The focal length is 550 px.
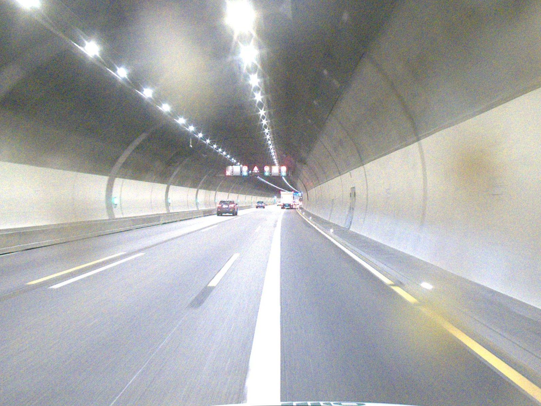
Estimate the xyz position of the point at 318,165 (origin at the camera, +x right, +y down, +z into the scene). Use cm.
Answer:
(403, -304, 4606)

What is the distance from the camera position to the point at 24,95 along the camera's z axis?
23294mm

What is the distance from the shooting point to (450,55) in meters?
10.2

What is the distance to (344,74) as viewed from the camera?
18040mm

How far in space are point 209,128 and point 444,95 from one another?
136 ft

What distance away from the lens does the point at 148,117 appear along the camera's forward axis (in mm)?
37745

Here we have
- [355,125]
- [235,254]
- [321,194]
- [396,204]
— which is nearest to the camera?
[235,254]

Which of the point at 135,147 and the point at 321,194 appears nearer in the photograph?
the point at 135,147

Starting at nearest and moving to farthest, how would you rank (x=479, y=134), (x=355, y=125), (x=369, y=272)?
(x=479, y=134)
(x=369, y=272)
(x=355, y=125)

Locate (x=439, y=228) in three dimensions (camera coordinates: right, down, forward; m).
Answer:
(4.08, 0.59, 13.00)

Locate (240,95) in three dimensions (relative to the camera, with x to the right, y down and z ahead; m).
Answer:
(-1.92, -6.61, 35.39)

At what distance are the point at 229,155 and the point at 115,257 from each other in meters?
62.1

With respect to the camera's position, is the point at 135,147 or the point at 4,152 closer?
the point at 4,152

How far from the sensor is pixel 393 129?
54.9 ft

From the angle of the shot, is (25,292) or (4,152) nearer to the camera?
(25,292)

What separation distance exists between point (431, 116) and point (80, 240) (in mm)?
13501

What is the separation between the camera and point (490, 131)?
32.2 feet

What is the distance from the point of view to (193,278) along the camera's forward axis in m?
10.9

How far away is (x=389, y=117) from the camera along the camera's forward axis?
54.6 feet

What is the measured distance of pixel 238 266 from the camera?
13010 millimetres

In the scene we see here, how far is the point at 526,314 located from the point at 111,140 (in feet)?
108

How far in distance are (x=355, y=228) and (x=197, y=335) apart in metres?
20.6

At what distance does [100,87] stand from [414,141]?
59.5 ft
